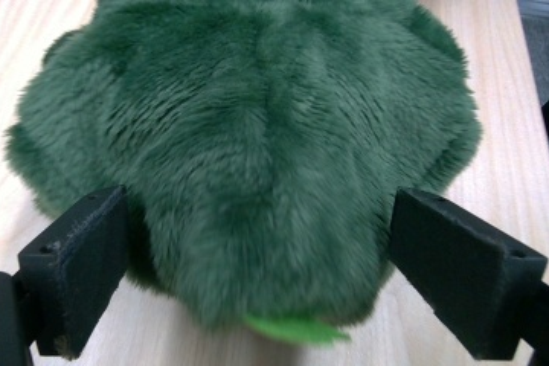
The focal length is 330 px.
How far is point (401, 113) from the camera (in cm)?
9.4
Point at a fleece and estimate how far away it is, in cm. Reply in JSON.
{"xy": [263, 110], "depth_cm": 8.6}
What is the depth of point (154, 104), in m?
0.089
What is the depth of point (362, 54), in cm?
9.7
